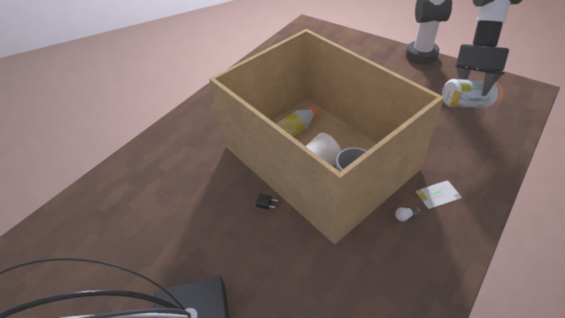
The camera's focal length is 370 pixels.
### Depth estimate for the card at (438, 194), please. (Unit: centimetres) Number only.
84.7

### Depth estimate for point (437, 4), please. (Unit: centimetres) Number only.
106.4

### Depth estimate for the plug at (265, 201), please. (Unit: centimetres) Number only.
84.2

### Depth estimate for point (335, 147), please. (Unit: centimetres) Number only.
86.1

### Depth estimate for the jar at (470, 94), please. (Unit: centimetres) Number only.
83.8

